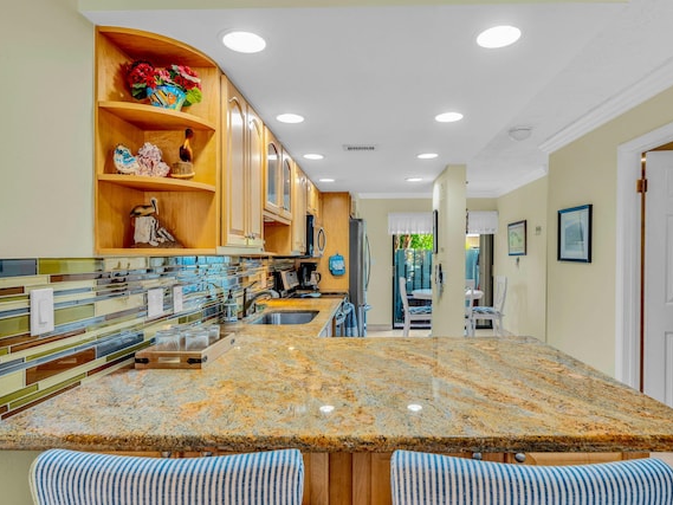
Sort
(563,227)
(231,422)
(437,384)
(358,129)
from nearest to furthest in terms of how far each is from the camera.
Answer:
(231,422)
(437,384)
(358,129)
(563,227)

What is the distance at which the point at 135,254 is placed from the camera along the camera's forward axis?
4.40 ft

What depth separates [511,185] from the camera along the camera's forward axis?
5640mm

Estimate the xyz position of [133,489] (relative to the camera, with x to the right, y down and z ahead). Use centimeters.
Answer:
(-32, 38, 64)

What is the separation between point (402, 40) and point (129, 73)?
0.96 metres

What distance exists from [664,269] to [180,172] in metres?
2.85

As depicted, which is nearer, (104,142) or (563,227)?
(104,142)

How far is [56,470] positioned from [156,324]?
0.98 meters

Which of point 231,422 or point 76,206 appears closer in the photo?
point 231,422

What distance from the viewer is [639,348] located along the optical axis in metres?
2.51

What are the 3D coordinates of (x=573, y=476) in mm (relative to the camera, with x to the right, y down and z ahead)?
(369, 349, 606)

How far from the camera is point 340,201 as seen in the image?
4.83 m

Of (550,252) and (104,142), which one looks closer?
(104,142)

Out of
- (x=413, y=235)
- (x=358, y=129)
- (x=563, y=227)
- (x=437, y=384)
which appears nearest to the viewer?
(x=437, y=384)

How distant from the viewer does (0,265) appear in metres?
0.95

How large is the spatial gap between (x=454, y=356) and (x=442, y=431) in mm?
665

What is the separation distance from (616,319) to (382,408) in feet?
7.65

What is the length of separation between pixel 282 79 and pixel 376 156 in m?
1.48

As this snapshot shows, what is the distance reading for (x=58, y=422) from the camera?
938mm

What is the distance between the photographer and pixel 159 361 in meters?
1.37

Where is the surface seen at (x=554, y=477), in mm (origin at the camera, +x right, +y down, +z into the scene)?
(339, 350, 607)

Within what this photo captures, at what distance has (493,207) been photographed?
641 centimetres

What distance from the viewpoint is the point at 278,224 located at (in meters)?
3.05
